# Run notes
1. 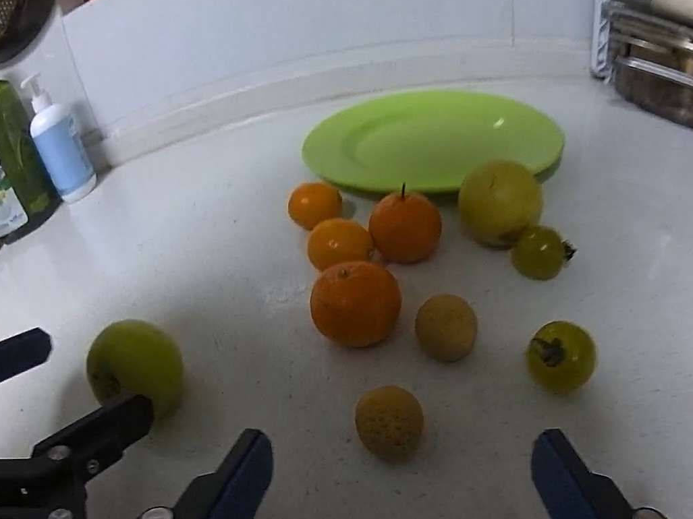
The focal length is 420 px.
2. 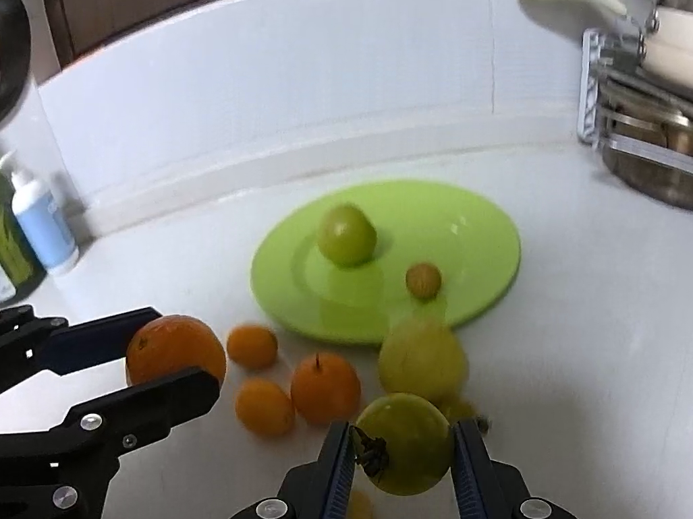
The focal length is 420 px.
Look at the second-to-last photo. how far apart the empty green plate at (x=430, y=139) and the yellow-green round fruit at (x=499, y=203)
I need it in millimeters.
Roughly 168 mm.

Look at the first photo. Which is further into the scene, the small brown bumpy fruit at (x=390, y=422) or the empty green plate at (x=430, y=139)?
I think the empty green plate.

